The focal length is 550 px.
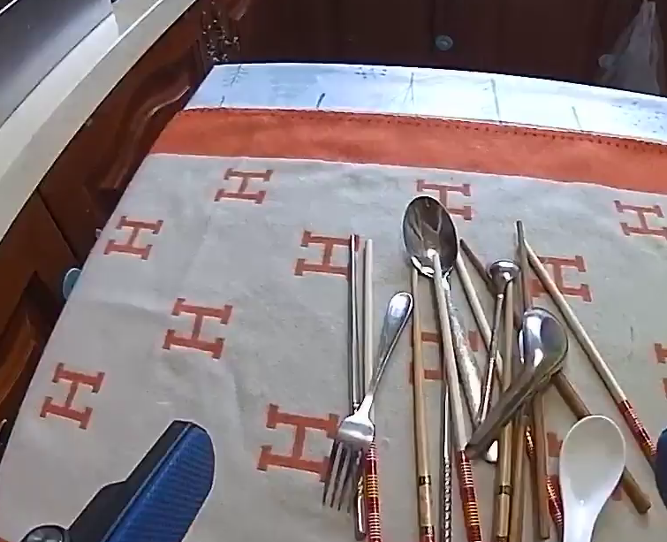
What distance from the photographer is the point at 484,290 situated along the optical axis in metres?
0.382

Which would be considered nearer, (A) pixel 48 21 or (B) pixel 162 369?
(B) pixel 162 369

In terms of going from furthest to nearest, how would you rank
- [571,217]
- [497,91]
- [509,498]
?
[497,91] > [571,217] > [509,498]

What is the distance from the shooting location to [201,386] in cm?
35.4

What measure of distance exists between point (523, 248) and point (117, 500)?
1.165 feet

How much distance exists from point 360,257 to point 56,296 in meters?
0.308

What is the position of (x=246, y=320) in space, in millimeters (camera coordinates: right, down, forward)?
(-63, 35, 385)

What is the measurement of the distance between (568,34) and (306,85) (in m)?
0.735

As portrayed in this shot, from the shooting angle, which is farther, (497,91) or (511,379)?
(497,91)

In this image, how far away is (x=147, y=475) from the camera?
0.097 metres

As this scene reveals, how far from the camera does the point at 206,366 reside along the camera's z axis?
36.4cm

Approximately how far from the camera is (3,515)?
30.0 centimetres

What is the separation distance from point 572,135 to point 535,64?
0.702 m

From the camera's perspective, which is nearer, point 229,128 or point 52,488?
point 52,488

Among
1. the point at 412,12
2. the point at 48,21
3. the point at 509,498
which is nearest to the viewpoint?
the point at 509,498

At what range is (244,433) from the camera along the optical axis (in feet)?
1.086

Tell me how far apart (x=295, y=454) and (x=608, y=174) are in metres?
0.363

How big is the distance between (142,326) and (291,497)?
0.172m

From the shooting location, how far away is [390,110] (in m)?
0.540

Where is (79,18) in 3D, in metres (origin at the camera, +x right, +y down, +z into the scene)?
(-0.287, -0.264, 0.497)

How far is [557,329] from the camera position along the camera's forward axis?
0.330 meters

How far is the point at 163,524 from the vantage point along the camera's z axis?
0.310 feet

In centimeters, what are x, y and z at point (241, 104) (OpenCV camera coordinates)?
(-10.4, -17.8, 56.9)
